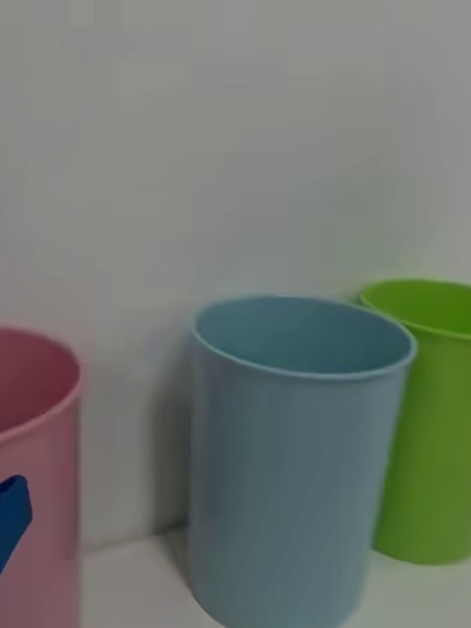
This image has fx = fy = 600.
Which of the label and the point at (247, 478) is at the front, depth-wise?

I can't tell, because I don't see any label.

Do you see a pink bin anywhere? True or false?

True

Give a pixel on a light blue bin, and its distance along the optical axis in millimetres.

(291, 463), 385 mm

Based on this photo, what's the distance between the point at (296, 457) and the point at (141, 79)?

277 mm

